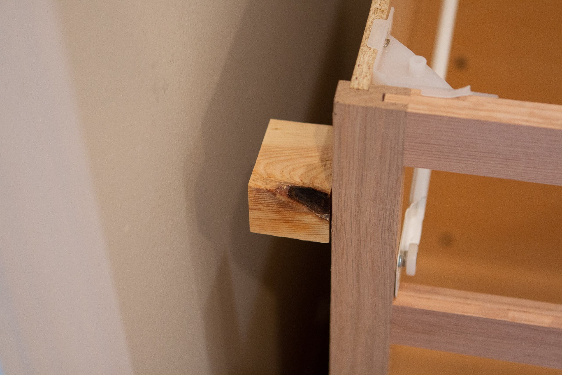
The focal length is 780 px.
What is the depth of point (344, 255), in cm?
40.9
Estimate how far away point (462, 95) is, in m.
0.361
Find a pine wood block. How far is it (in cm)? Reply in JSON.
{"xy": [293, 181], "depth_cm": 39.9}
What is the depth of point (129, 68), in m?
0.362
